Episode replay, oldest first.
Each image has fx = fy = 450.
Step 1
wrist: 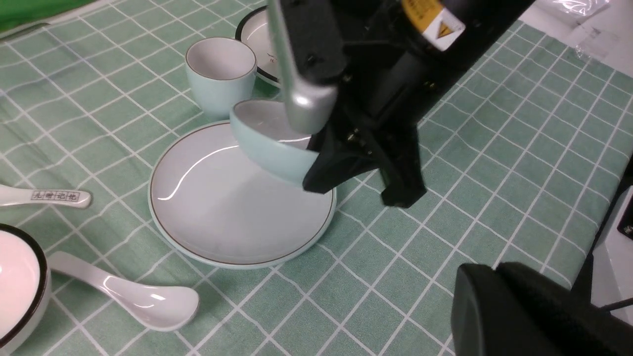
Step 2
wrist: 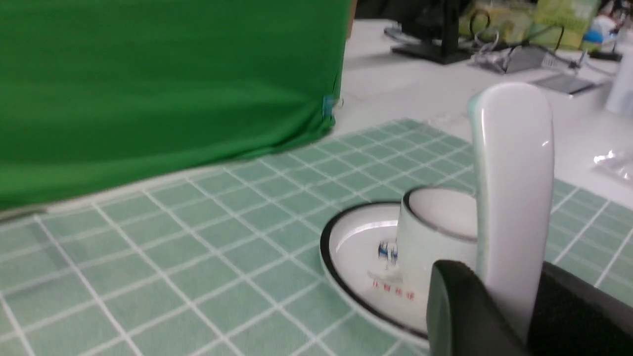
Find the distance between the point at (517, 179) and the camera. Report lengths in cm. 10.2 cm
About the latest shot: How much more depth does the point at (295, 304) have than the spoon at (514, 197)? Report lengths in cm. 22.9 cm
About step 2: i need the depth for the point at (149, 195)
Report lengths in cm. 43.1 cm
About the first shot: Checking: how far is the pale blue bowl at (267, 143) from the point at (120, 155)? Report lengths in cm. 22.7 cm
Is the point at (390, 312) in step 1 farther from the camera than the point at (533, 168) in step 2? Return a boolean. true
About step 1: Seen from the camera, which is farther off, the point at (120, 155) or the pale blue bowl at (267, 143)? the point at (120, 155)
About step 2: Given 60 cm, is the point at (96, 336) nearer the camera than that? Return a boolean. true
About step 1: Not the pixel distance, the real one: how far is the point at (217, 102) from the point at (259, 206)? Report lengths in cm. 12.7 cm
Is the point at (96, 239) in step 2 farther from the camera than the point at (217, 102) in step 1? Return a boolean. false
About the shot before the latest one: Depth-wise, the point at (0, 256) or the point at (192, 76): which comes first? the point at (0, 256)
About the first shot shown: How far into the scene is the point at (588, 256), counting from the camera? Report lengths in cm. 48.7 cm
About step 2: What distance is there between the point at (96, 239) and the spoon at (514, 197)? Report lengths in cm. 34.2 cm
